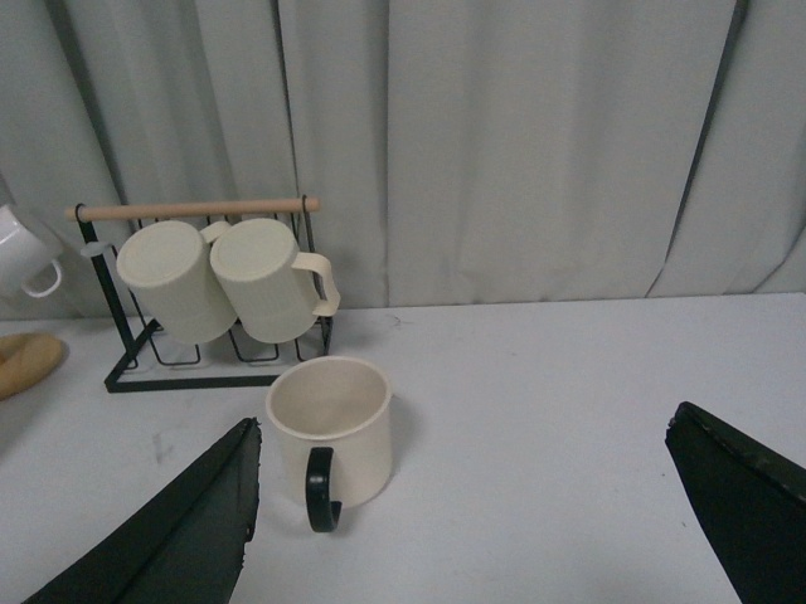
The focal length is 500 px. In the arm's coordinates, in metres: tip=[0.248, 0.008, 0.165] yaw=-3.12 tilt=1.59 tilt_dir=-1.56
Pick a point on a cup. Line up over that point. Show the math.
Cup: pixel (329, 403)
Going straight down, the gripper lands: below the image
Gap right in the image: about -0.079 m
Gap up in the image: about 0.267 m
Image right, in the arm's axes = (cos(yaw), sin(yaw)) = (cos(-3.12), sin(-3.12)) = (-1.000, -0.022)
Image up, in the arm's axes = (-sin(yaw), cos(yaw)) = (0.022, -1.000)
Move = gap right * image right + gap up * image up = -0.079 * (-1.000, -0.022) + 0.267 * (0.022, -1.000) = (0.085, -0.265) m
New position = tip + move = (0.248, 0.008) + (0.085, -0.265) = (0.333, -0.257) m
Distance to move = sqrt(0.085^2 + (-0.265)^2) = 0.278 m
Lined up before moving (within 0.02 m)? 0.278 >= 0.02, so no
